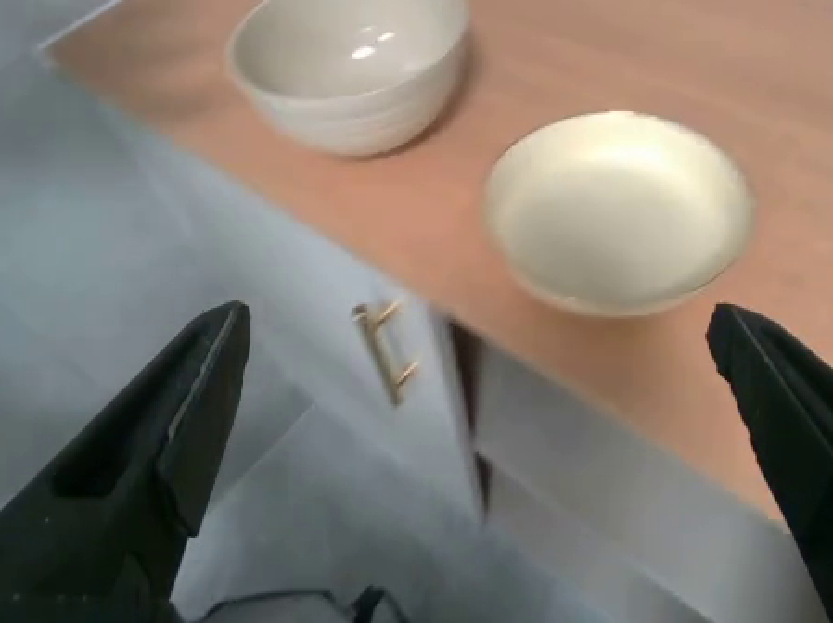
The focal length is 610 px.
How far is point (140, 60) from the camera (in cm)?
55.1
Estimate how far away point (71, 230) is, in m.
0.705
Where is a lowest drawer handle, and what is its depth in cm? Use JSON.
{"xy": [390, 377], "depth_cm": 56.1}
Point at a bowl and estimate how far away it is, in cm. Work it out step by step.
Position in the image: (616, 197)
Edges: (511, 265), (726, 157)
Apparent size = √((726 − 511)² + (265 − 157)²) = 241 px
Physical size ≈ 14.0 cm
Distance = focal length × physical size ÷ apparent size = 610 × 14.0 ÷ 241 = 35.4 cm
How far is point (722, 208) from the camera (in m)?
0.341
